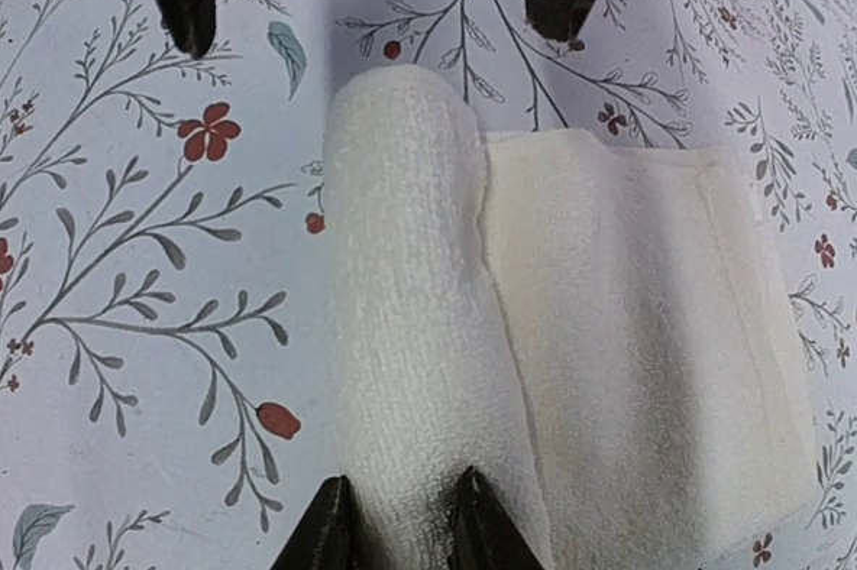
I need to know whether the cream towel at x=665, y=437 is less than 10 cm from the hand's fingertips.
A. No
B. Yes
B.
